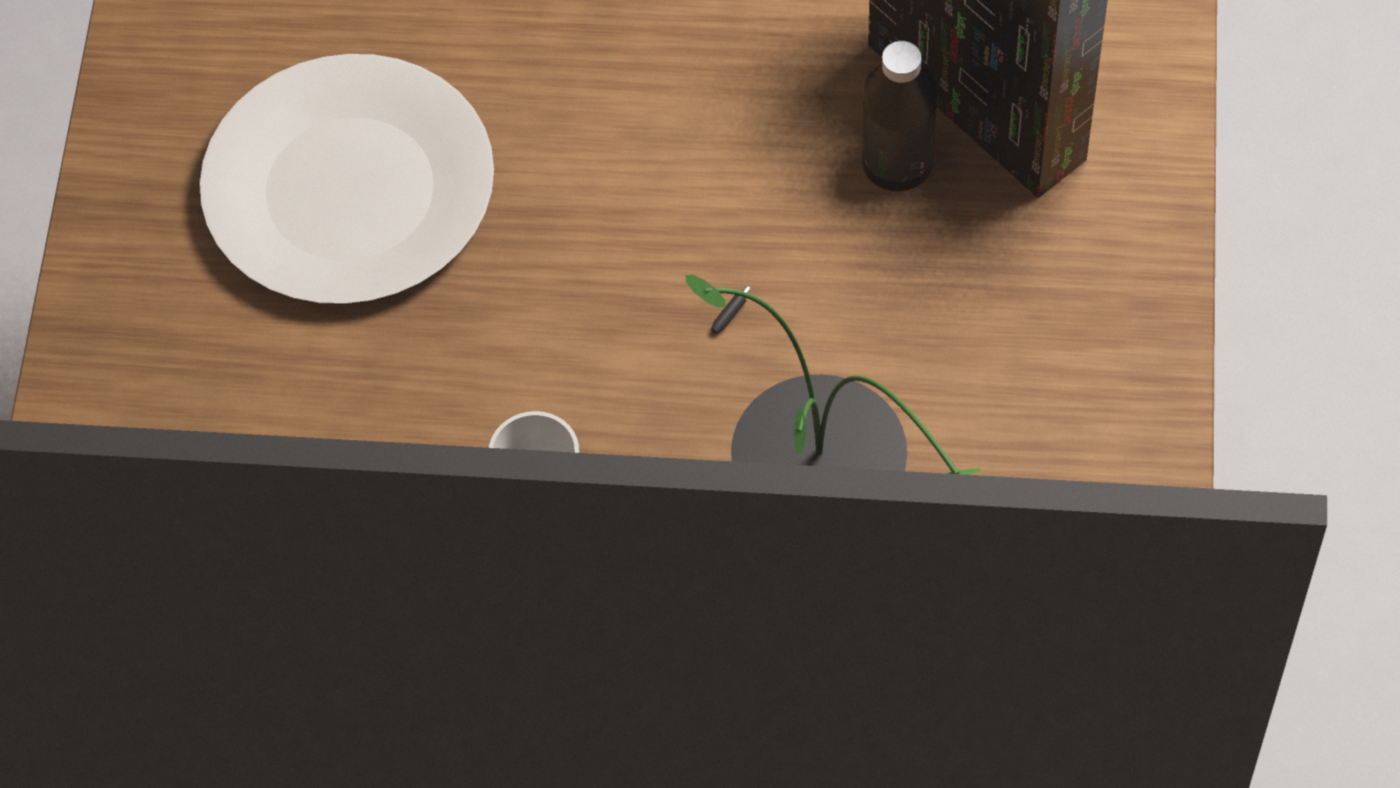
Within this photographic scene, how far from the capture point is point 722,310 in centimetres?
274.5

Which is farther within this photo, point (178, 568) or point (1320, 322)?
point (1320, 322)

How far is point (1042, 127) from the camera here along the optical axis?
2708mm

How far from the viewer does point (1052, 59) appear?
2.621 m

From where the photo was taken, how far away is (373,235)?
9.163ft

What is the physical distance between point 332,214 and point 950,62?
518mm

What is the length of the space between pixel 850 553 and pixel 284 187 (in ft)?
2.888

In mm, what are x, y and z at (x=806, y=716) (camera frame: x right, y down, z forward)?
(72, 219, 2325)

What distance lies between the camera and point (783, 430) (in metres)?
2.566

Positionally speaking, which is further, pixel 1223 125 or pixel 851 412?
pixel 1223 125

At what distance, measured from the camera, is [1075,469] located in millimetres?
2677

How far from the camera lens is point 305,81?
285.1 cm

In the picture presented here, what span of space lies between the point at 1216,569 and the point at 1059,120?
71.1 centimetres

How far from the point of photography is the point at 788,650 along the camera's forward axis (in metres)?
2.233

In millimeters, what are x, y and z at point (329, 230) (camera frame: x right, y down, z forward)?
(-302, -133, 2796)

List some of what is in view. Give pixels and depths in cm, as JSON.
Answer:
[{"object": "plug", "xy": [729, 312], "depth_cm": 274.1}]

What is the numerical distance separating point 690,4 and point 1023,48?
0.365 meters

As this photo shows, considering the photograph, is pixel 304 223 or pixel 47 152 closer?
pixel 304 223
